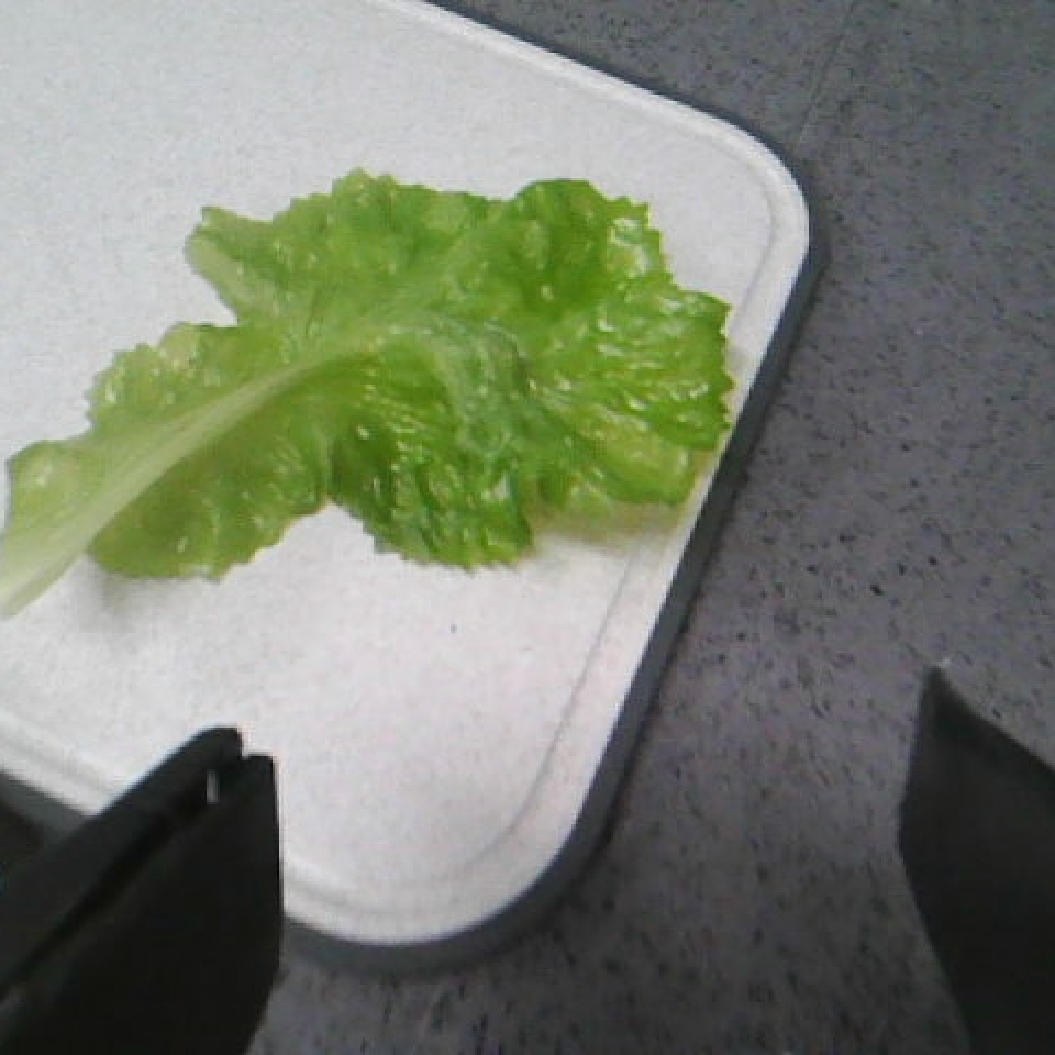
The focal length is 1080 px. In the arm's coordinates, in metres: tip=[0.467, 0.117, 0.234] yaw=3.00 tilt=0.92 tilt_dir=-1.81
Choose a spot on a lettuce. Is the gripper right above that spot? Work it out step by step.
Lettuce: at (456, 368)
Spot straight below the gripper: (522, 963)
Offset right in the picture ≈ -0.019 m
Offset up in the picture ≈ 0.112 m
Picture right, in the arm's axes = (cos(yaw), sin(yaw)) = (cos(3.00), sin(3.00)) = (-0.990, 0.141)
Picture up, in the arm's axes = (-sin(yaw), cos(yaw)) = (-0.141, -0.990)
Move = offset right × picture right + offset up × picture up = -0.019 × (-0.990, 0.141) + 0.112 × (-0.141, -0.990) = (0.003, -0.114) m
Goal = tip + move = (0.467, 0.117) + (0.003, -0.114) = (0.470, 0.003) m
Length of the move = √(0.003² + (-0.114)²) = 0.114 m
Lined up (within 0.02 m)? 0.114 ≥ 0.02, so no
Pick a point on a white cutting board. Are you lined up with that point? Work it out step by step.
White cutting board: at (431, 708)
Spot straight below the gripper: (522, 963)
Offset right in the picture ≈ -0.020 m
Offset up in the picture ≈ 0.047 m
Picture right, in the arm's axes = (cos(yaw), sin(yaw)) = (cos(3.00), sin(3.00)) = (-0.990, 0.141)
Picture up, in the arm's axes = (-sin(yaw), cos(yaw)) = (-0.141, -0.990)
Move = offset right × picture right + offset up × picture up = -0.020 × (-0.990, 0.141) + 0.047 × (-0.141, -0.990) = (0.013, -0.049) m
Goal = tip + move = (0.467, 0.117) + (0.013, -0.049) = (0.480, 0.068) m
Length of the move = √(0.013² + (-0.049)²) = 0.051 m
Lined up (within 0.02 m)? 0.051 ≥ 0.02, so no
